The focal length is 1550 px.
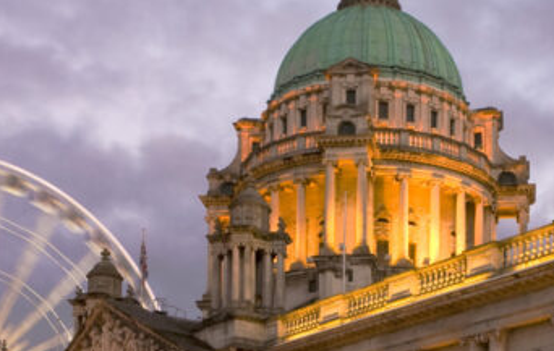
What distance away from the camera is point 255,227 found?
73.4m

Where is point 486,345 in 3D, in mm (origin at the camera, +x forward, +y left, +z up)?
(56736, -7728, -6263)

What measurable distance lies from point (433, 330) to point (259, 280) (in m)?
15.8

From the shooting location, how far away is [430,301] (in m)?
58.5

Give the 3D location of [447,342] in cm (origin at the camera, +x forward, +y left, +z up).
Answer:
(5850, -649, -633)

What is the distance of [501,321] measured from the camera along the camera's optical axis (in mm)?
55738

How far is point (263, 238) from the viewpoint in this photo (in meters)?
73.5

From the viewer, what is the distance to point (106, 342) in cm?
7872

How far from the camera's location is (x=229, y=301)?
72.0 m

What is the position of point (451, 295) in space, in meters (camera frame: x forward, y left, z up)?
(57.35, -6.48, -4.46)

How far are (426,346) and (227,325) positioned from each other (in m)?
13.6

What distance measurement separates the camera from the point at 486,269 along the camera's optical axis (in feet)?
188

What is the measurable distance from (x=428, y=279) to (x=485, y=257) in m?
4.01

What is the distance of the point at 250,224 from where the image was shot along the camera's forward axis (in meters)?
73.6

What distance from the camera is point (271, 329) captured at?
7047cm

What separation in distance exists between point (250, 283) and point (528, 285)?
2068 cm
